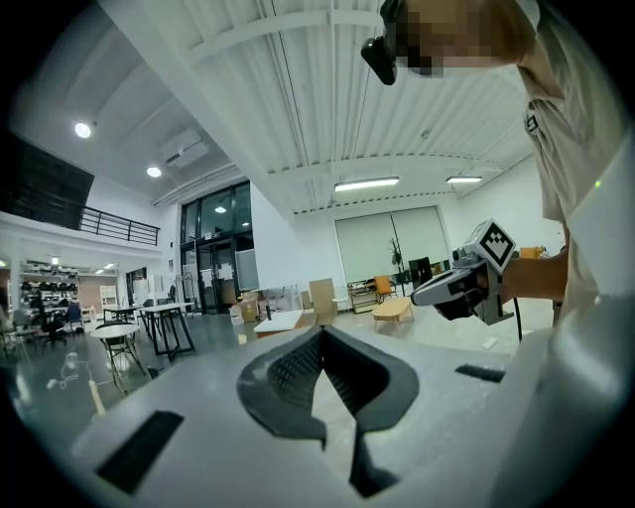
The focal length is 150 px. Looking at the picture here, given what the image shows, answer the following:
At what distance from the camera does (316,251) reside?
420.4 cm

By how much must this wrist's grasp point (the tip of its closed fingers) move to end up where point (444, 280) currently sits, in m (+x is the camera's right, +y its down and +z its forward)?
(0.193, -0.009, 0.085)

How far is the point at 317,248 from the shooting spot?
421.1 centimetres

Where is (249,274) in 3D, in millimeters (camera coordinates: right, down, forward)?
(-2225, 718, 4590)

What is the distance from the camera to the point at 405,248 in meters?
4.176

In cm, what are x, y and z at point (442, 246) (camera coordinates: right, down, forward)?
(404.4, -18.6, 410.2)

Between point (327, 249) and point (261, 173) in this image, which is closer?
point (261, 173)

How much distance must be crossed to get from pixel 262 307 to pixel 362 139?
4.030 meters

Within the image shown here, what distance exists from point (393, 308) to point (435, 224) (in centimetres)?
375.9

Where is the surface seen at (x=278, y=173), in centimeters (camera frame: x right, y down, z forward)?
(-65.1, -129.3, 224.3)

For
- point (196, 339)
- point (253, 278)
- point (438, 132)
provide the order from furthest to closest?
point (253, 278), point (196, 339), point (438, 132)

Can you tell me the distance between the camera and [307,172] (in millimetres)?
2234

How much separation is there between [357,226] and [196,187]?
6.117m

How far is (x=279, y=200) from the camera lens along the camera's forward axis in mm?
2839

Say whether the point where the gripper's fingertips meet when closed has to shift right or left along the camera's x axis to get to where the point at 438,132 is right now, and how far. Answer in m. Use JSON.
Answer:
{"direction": "right", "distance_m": 1.795}

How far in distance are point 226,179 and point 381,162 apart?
501.0 centimetres

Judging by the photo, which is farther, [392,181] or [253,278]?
[253,278]

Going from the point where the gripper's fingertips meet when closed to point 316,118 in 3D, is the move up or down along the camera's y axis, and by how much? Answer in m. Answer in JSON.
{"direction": "up", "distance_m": 1.580}

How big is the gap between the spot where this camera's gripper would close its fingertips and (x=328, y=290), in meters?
4.004

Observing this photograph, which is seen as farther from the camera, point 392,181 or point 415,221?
point 415,221

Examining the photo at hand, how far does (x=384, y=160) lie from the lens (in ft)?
7.086

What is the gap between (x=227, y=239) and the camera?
468.2 centimetres

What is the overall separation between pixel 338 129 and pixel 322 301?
12.171 feet

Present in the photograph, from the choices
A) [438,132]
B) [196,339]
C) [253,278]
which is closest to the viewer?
[438,132]

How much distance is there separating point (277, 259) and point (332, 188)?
2.450 meters

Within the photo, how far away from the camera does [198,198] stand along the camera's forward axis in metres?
5.055

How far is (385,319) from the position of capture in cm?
199.7
